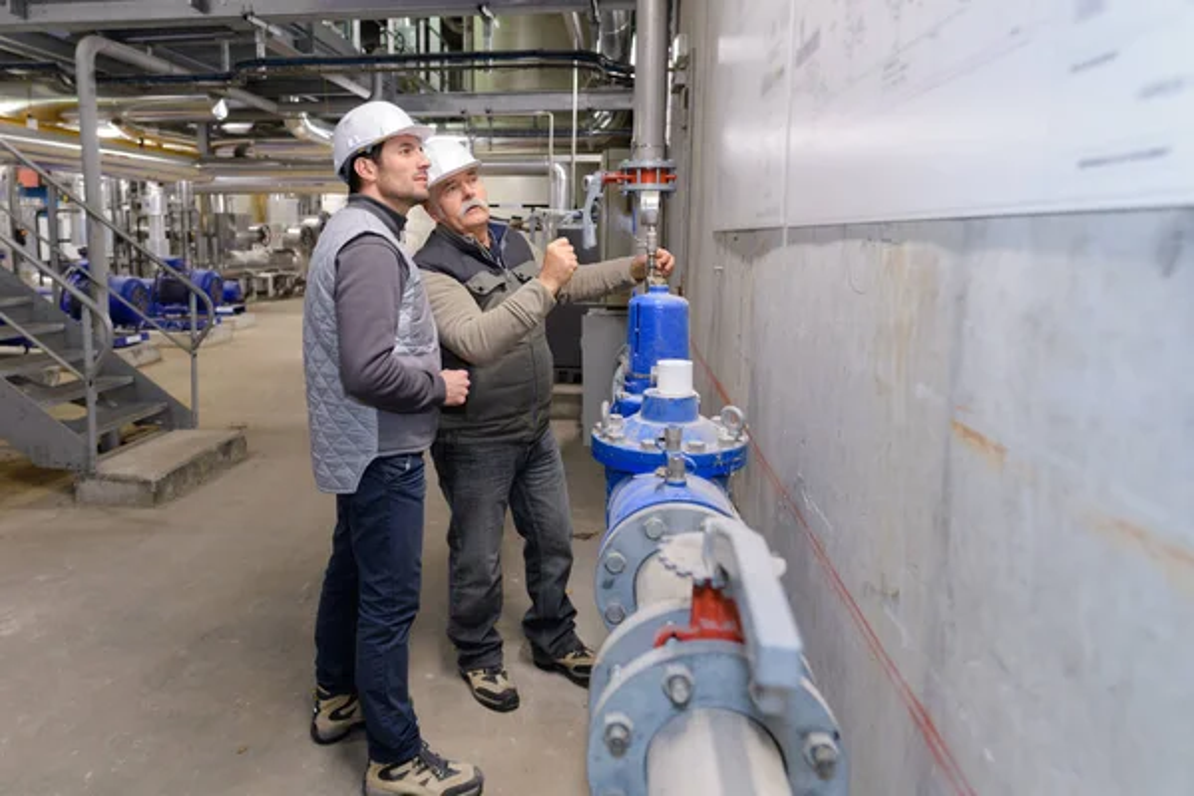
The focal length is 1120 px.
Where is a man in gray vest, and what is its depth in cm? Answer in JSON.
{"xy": [504, 422], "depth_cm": 354.7}
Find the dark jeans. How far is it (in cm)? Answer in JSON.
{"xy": [375, 601], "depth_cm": 308.7}
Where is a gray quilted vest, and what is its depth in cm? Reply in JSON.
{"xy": [323, 363], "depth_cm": 302.3}
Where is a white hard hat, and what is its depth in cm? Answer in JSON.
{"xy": [371, 132], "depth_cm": 306.5}
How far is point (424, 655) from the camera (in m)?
4.014
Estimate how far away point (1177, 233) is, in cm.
138.0
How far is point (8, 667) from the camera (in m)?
3.896
